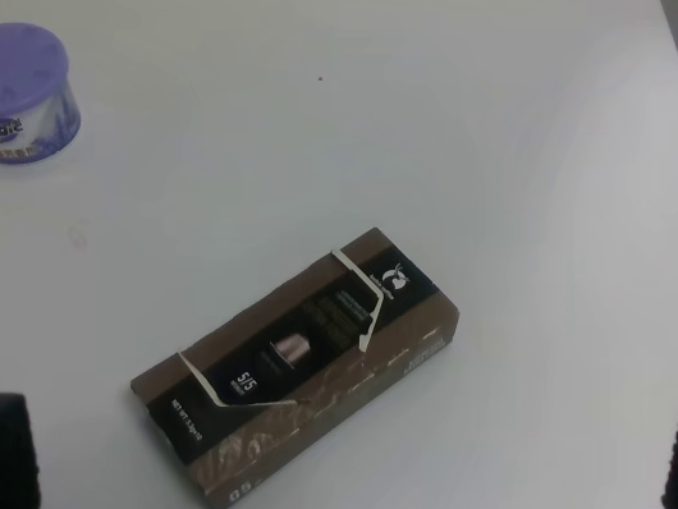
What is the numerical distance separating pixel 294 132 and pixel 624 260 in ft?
0.69

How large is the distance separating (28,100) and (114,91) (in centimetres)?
8.2

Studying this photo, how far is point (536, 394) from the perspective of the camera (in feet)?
1.22

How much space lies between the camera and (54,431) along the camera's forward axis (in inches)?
14.09

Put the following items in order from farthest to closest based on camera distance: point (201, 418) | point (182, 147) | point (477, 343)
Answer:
point (182, 147)
point (477, 343)
point (201, 418)

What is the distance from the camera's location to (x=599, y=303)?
1.330 feet

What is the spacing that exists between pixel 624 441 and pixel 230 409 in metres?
0.18

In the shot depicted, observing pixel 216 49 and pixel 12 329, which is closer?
pixel 12 329

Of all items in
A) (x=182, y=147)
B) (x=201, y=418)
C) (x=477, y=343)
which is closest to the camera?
(x=201, y=418)

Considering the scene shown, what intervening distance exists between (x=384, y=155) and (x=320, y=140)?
4.2cm

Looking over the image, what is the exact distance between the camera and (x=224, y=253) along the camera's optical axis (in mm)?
425

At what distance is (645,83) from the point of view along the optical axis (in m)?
0.52

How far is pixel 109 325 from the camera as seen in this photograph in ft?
1.30

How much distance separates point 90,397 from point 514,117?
307mm

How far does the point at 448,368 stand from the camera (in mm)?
380

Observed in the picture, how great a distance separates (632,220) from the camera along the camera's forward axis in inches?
17.42

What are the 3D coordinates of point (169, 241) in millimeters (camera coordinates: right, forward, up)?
(-95, 430, 7)

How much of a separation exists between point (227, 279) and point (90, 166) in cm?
12.3

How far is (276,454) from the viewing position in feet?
1.06

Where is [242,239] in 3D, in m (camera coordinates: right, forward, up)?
(-0.054, 0.431, 0.008)

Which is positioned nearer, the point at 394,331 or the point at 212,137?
the point at 394,331

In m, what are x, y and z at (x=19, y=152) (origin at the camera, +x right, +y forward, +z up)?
(-0.188, 0.458, 0.060)
